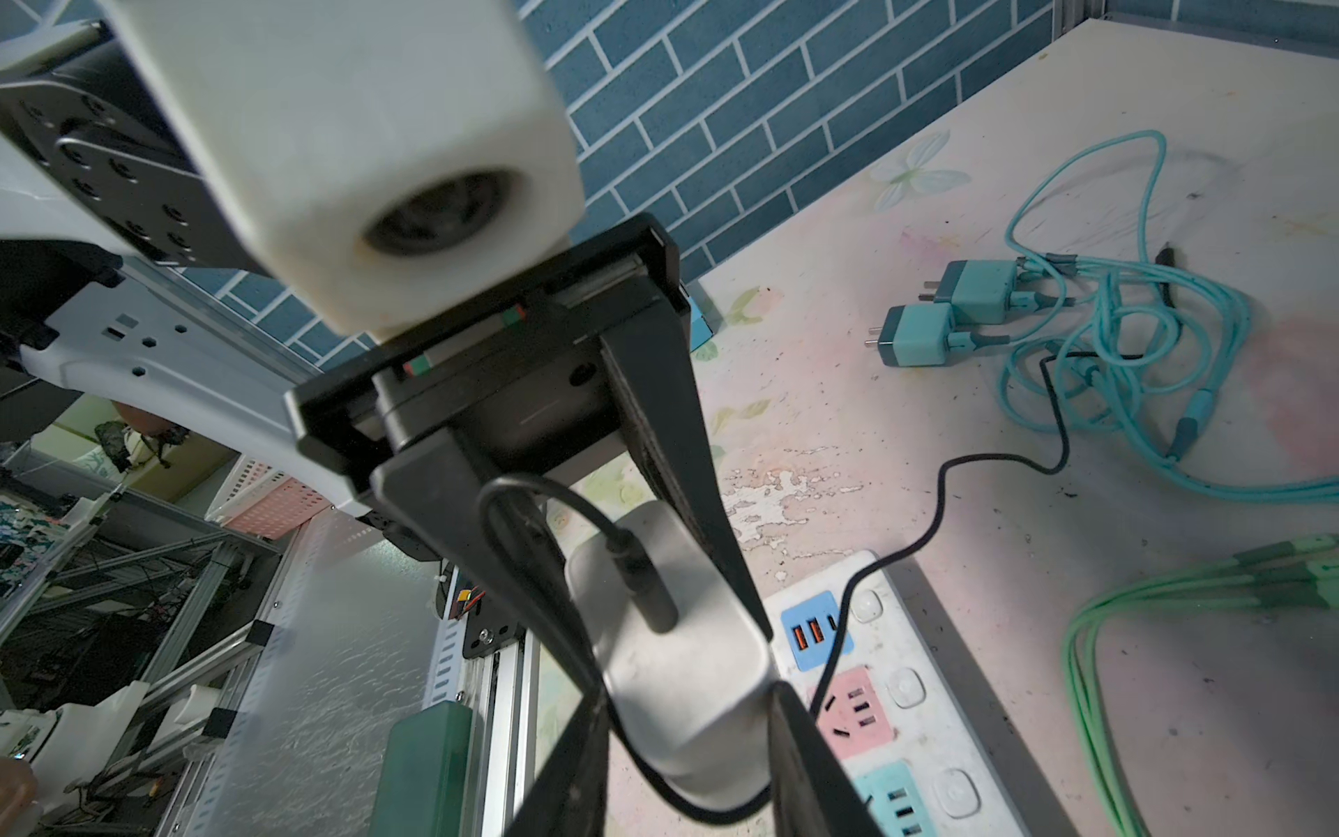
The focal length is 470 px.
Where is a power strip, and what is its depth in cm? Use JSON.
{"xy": [895, 727], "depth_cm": 23.0}
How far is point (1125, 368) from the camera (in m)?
0.278
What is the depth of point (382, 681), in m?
0.496
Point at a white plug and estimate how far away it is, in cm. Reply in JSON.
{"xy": [690, 678], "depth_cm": 9.2}
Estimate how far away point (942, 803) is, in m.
0.206
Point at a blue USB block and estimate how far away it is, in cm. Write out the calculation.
Position in the image: (811, 620)
Opposite edges: (788, 642), (836, 623)
Apparent size = √((836 - 788)² + (642 - 623)²) = 52 px
Physical size ≈ 3.0 cm
Depth = focal length · physical size / apparent size = 470 · 3.0 / 52 = 27.1 cm
